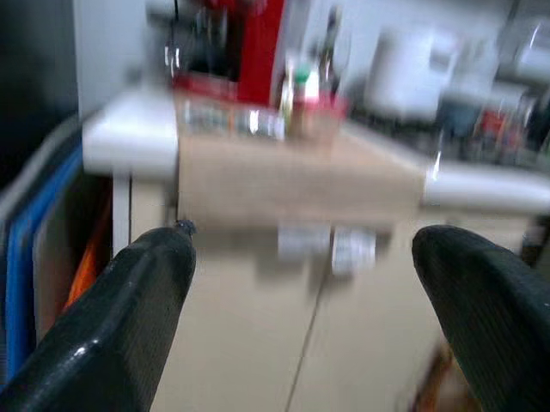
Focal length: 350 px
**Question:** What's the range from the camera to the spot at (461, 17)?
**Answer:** 38.2 in

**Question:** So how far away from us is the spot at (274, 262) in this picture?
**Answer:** 19.1 in

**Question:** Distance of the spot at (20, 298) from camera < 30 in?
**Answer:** yes

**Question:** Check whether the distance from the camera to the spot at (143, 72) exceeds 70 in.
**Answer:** no

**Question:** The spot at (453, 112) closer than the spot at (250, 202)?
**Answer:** no

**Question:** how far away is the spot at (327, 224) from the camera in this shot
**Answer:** 18.5 in

